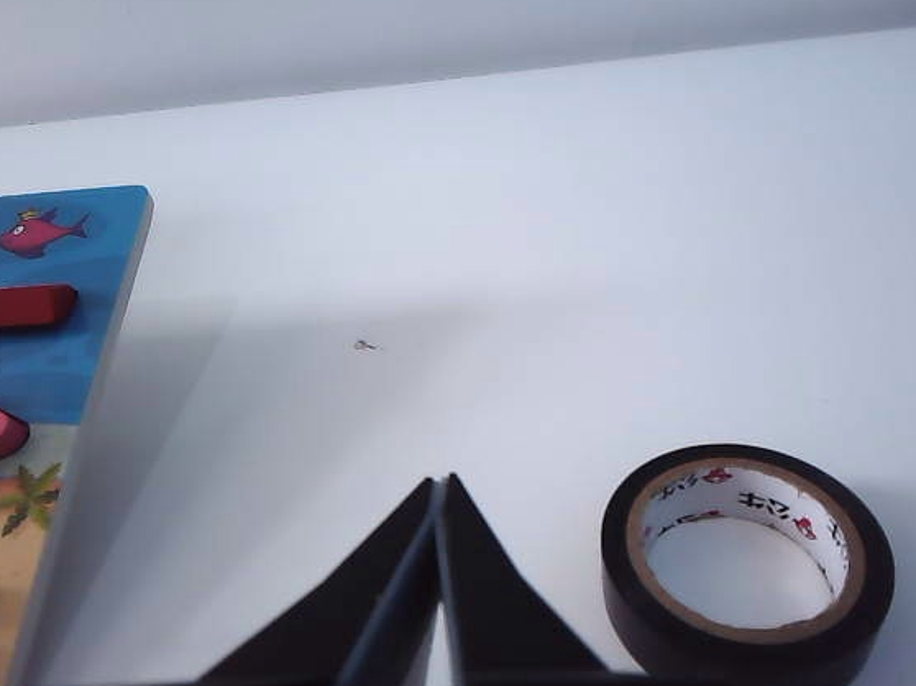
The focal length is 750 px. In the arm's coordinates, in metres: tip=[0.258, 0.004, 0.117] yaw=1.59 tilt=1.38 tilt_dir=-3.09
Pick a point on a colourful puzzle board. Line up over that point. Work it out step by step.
Colourful puzzle board: at (77, 238)
Where the gripper would land: (470, 681)
Offset right in the image ≈ -0.127 m
Offset up in the image ≈ 0.125 m
Image right, in the arm's axes = (cos(yaw), sin(yaw)) = (cos(1.59), sin(1.59)) = (-0.019, 1.000)
Image up, in the arm's axes = (-sin(yaw), cos(yaw)) = (-1.000, -0.019)
Move = offset right · image right + offset up · image up = -0.127 · (-0.019, 1.000) + 0.125 · (-1.000, -0.019) = (-0.123, -0.129) m
Target = tip + move = (0.258, 0.004) + (-0.123, -0.129) = (0.135, -0.125) m
Distance to move = √((-0.123)² + (-0.129)²) = 0.178 m
Lined up already (within 0.02 m)? 0.178 ≥ 0.02, so no
